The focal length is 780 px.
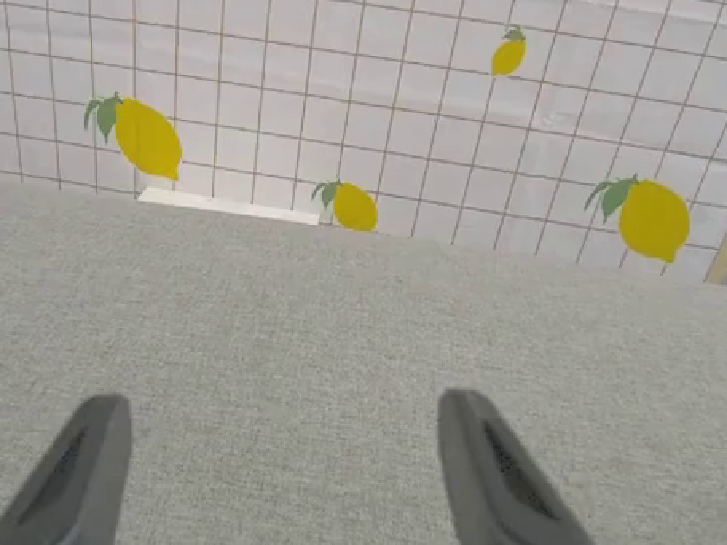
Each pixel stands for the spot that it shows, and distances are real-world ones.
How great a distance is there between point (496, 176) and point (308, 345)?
2.022 feet

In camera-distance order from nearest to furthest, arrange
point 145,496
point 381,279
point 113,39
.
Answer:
point 145,496
point 381,279
point 113,39

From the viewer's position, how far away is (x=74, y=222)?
387 millimetres

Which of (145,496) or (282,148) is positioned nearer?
(145,496)

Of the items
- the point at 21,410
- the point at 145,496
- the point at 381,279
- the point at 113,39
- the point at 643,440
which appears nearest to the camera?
the point at 145,496

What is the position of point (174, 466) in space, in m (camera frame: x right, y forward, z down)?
(-0.061, 0.244, 0.062)

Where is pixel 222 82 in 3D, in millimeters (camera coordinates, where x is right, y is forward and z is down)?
(-153, 860, -204)

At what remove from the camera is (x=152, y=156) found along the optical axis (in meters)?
0.903

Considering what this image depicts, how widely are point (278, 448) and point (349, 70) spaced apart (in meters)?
0.648

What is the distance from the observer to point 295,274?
367 mm

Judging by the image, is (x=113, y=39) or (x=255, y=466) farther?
(x=113, y=39)

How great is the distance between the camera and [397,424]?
0.278 meters

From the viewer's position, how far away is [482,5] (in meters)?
0.815

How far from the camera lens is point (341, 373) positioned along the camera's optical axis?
0.300 meters

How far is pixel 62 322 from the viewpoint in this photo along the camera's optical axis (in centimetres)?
30.3

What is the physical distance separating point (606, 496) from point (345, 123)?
0.662 metres

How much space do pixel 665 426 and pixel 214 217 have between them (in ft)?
0.802

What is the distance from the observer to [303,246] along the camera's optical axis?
0.402 meters

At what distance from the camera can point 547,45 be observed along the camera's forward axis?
2.721 feet

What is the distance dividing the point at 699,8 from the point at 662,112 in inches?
3.86

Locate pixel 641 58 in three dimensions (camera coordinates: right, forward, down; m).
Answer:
(0.264, 0.831, -0.205)

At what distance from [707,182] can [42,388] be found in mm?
783
